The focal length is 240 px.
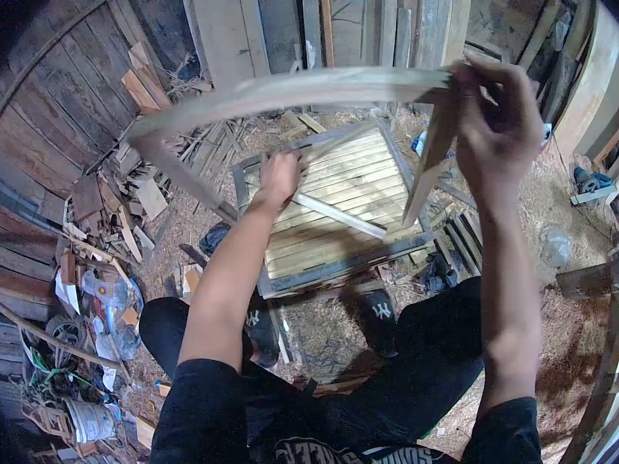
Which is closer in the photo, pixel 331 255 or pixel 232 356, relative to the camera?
pixel 232 356

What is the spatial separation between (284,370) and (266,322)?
0.20m

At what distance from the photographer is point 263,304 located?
2.516 feet

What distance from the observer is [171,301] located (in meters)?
0.41

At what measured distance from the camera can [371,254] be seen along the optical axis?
480 millimetres

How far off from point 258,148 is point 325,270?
0.77 meters

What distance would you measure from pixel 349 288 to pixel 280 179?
1.533 feet

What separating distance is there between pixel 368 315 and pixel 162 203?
108.6 cm

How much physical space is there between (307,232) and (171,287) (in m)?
0.79

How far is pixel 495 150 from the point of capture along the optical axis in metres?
0.13

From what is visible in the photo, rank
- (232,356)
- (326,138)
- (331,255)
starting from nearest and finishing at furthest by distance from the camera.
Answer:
(232,356) → (331,255) → (326,138)

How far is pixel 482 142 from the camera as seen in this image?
0.440ft

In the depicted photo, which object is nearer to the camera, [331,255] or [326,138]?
[331,255]

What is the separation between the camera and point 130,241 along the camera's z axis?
100.8 centimetres

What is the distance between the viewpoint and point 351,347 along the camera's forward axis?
70.9 centimetres

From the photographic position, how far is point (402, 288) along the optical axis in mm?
750

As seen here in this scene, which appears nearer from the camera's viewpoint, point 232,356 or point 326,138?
point 232,356

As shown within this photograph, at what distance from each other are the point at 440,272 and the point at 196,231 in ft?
3.23

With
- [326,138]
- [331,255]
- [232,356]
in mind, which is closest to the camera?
[232,356]

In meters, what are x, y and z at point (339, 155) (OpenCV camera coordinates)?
(0.070, -0.183, 0.540)

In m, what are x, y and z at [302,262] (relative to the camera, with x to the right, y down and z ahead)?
(-0.015, 0.065, 0.495)

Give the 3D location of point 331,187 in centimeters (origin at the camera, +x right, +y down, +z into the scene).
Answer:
(4.8, -10.1, 53.0)

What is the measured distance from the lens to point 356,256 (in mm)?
484
